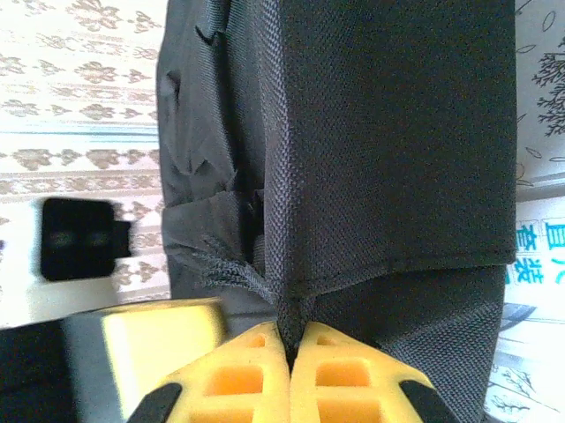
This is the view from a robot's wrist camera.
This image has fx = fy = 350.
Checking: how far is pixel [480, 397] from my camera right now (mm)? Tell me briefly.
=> The distance from the camera to pixel [480, 397] is 109 millimeters.
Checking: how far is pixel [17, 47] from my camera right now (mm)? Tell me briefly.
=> The distance from the camera to pixel [17, 47] is 511 millimeters.
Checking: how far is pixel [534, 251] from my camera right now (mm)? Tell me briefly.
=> The distance from the camera to pixel [534, 251] is 158 millimeters.
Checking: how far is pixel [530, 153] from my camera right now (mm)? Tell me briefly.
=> The distance from the camera to pixel [530, 153] is 158 millimeters.
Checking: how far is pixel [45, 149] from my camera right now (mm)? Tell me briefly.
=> The distance from the camera to pixel [45, 149] is 742 millimeters.
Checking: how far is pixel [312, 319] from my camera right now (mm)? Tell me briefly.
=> The distance from the camera to pixel [312, 319] is 92 millimeters.
